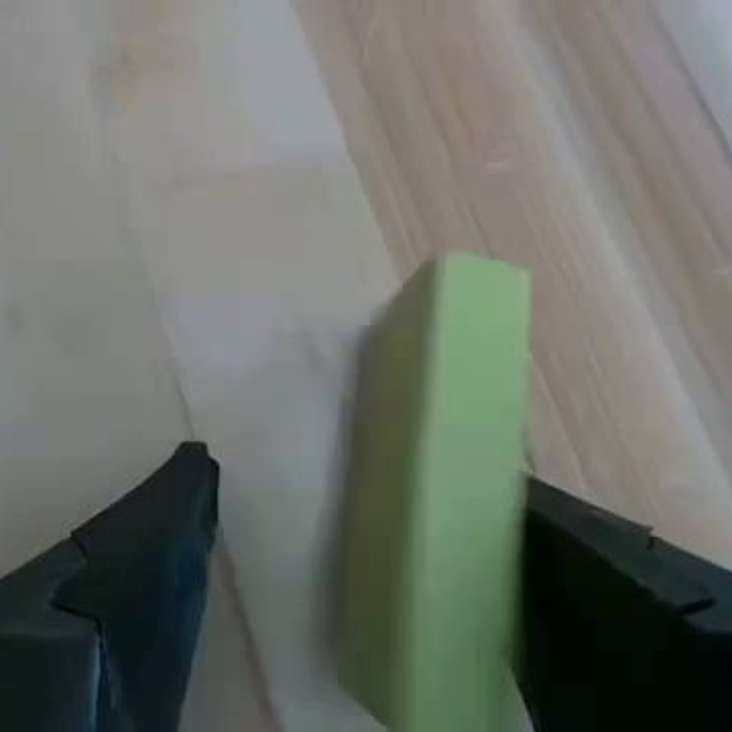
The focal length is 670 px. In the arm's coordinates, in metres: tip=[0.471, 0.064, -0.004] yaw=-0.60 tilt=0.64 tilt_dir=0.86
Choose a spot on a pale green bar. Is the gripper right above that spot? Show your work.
Pale green bar: pixel (436, 489)
Going straight down, the gripper lands at: (345, 484)
Offset right in the picture ≈ 0.006 m
Offset up in the picture ≈ -0.003 m
Picture right, in the arm's axes = (cos(yaw), sin(yaw)) = (cos(-0.60), sin(-0.60)) = (0.825, -0.565)
Picture up, in the arm's axes = (-sin(yaw), cos(yaw)) = (0.565, 0.825)
Move = offset right × picture right + offset up × picture up = 0.006 × (0.825, -0.565) + (-0.003) × (0.565, 0.825) = (0.003, -0.006) m
Target = tip + move = (0.471, 0.064) + (0.003, -0.006) = (0.474, 0.058) m
Length of the move = √(0.003² + (-0.006)²) = 0.007 m
Lined up (within 0.02 m)? 0.007 < 0.02, so yes
